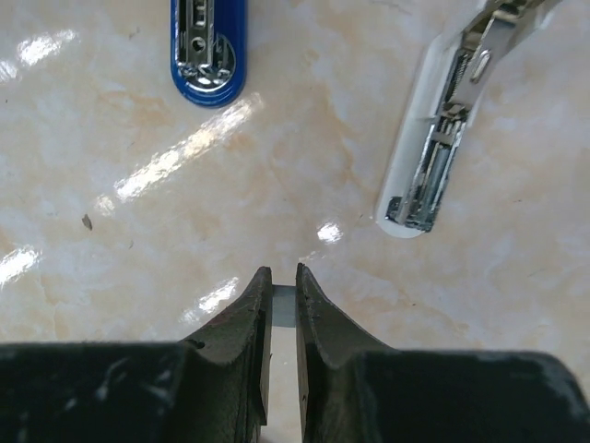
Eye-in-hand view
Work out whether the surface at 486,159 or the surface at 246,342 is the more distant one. the surface at 486,159
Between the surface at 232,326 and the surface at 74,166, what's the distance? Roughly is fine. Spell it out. one hundred sixty-one millimetres
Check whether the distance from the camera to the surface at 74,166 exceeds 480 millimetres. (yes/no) no
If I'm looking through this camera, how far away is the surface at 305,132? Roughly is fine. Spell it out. one hundred ninety-four millimetres
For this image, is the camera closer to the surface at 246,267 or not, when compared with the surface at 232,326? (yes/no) no
